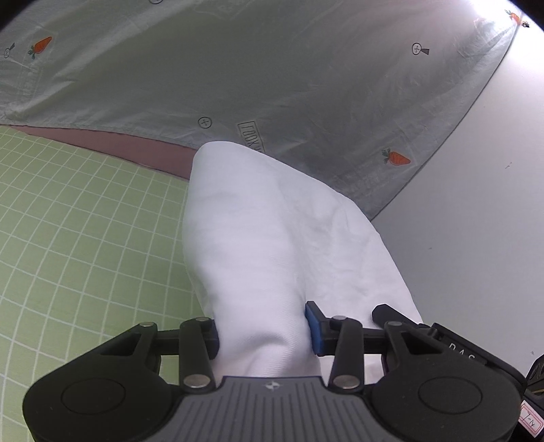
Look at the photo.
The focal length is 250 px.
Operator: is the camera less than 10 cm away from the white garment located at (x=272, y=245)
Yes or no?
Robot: No
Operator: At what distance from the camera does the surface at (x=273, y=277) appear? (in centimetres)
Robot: 12.9
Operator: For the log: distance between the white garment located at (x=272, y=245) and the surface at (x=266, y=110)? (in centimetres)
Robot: 42.0
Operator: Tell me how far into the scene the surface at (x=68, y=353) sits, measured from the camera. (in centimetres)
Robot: 19.8
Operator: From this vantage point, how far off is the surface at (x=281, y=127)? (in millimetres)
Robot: 489
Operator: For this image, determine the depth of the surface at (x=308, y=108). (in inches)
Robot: 17.9
